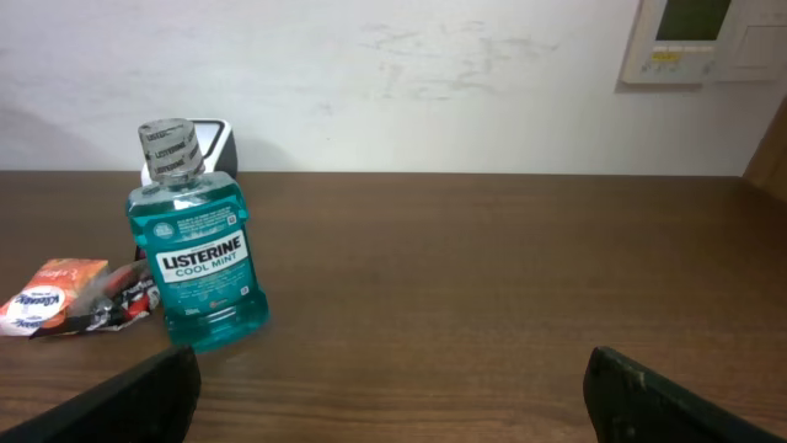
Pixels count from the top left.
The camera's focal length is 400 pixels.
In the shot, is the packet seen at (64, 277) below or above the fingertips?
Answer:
above
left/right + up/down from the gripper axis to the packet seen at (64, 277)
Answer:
0.264 m left, 0.103 m down
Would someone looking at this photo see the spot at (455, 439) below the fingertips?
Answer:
yes
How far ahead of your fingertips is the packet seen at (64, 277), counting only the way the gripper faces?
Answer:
roughly 0.196 m
